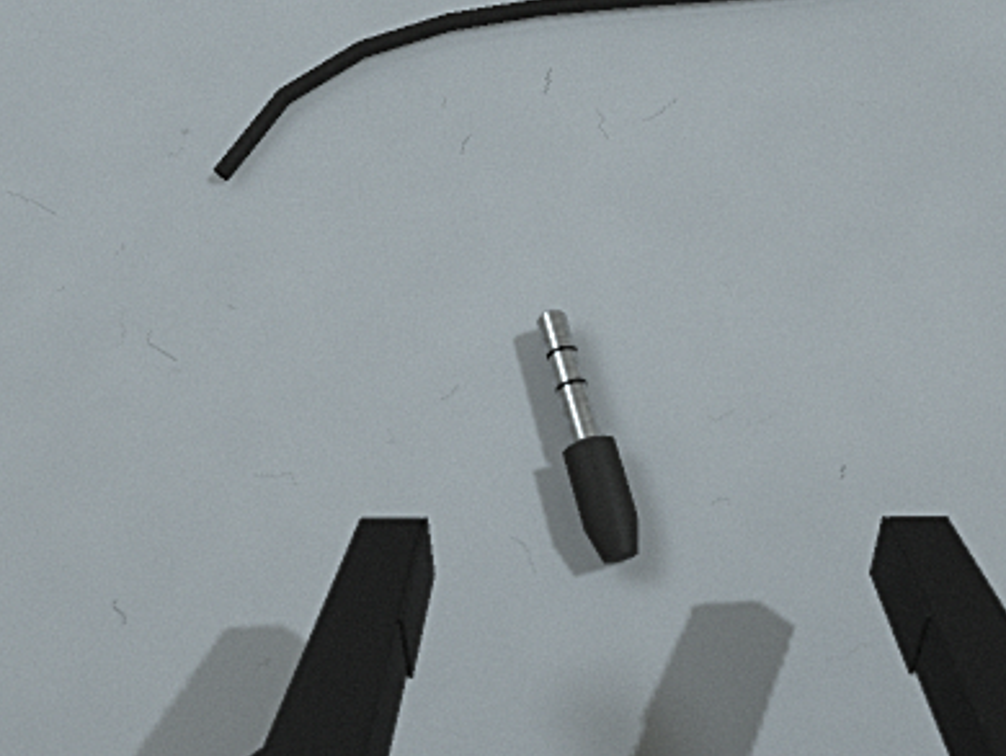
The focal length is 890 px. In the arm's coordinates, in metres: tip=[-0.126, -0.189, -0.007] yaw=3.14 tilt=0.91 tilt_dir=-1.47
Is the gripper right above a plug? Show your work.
Plug: at (589, 450)
Spot straight below the gripper: (665, 583)
Error right in the image ≈ -0.013 m
Error up in the image ≈ 0.023 m
Image right, in the arm's axes = (cos(yaw), sin(yaw)) = (cos(3.14), sin(3.14)) = (-1.000, 0.002)
Image up, in the arm's axes = (-sin(yaw), cos(yaw)) = (-0.002, -1.000)
Move = error right * image right + error up * image up = -0.013 * (-1.000, 0.002) + 0.023 * (-0.002, -1.000) = (0.013, -0.023) m
Goal = tip + move = (-0.126, -0.189) + (0.013, -0.023) = (-0.113, -0.212) m
Length of the move = sqrt(0.013^2 + (-0.023)^2) = 0.026 m
Lined up (within 0.02 m)? 0.026 >= 0.02, so no
